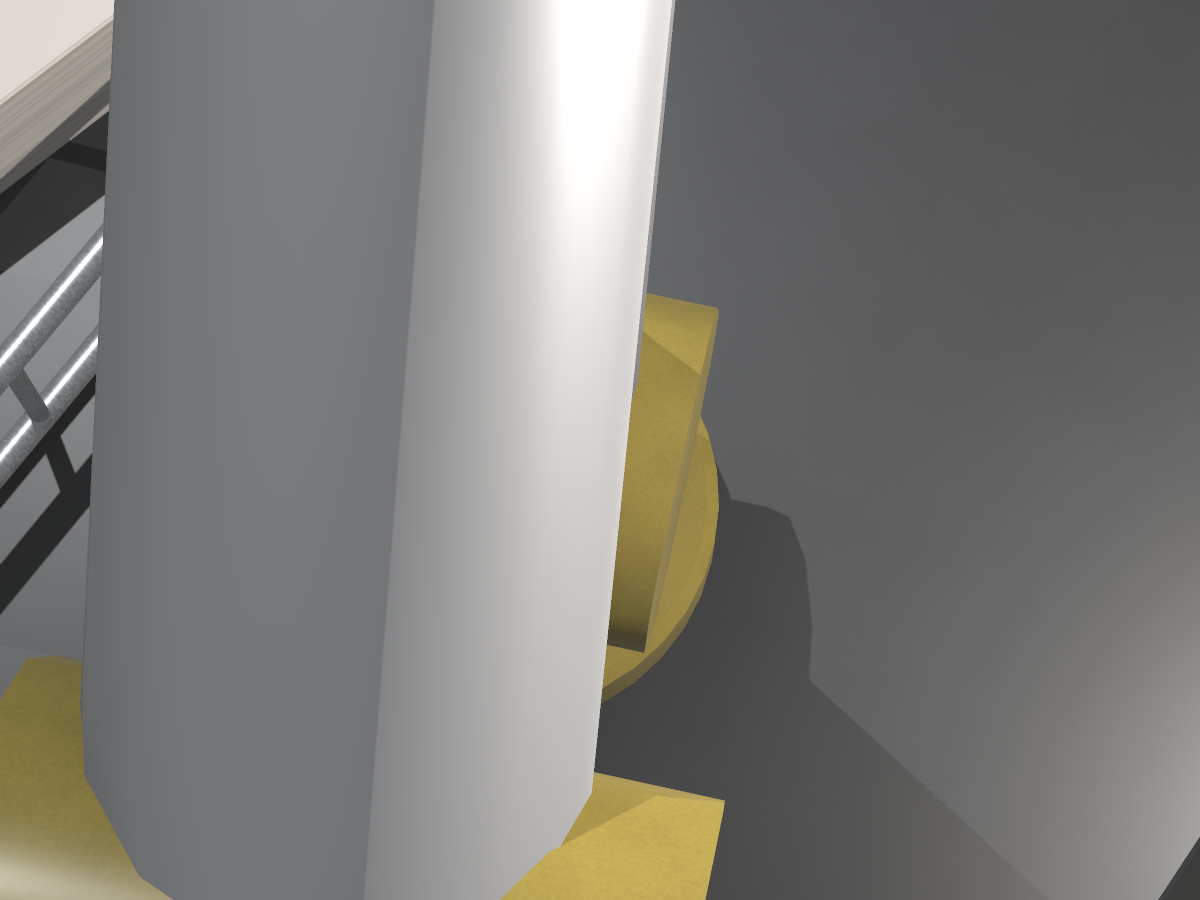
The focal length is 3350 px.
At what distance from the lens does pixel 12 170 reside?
3.658 feet

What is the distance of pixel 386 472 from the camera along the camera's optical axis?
0.472 meters

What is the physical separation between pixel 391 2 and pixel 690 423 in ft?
1.671

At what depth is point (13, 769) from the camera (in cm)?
51.2

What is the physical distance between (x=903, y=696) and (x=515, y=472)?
0.618 meters

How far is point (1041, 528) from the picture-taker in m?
1.097

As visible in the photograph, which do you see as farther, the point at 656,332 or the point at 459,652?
the point at 656,332

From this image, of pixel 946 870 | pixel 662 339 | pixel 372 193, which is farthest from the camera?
pixel 946 870

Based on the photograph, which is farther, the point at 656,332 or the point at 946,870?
the point at 946,870

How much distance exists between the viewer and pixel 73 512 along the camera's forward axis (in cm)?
109.8

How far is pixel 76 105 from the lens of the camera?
1.108 meters

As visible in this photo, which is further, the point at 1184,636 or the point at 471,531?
the point at 1184,636

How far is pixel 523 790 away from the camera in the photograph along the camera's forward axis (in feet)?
1.647

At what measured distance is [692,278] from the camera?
1118mm

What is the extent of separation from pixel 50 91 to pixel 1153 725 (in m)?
0.411

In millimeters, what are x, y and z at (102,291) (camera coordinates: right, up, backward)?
(-74, 24, -501)

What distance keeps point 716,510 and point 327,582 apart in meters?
0.593

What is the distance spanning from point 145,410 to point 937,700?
24.81 inches

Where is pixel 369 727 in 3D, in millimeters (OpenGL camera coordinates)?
(-33, -40, -484)

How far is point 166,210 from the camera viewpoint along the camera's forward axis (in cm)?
47.2

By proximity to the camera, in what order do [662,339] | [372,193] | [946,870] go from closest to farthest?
[372,193]
[662,339]
[946,870]

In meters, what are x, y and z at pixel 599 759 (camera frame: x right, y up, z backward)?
(0.000, -0.100, -1.078)

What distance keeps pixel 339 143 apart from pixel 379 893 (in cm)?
11.3
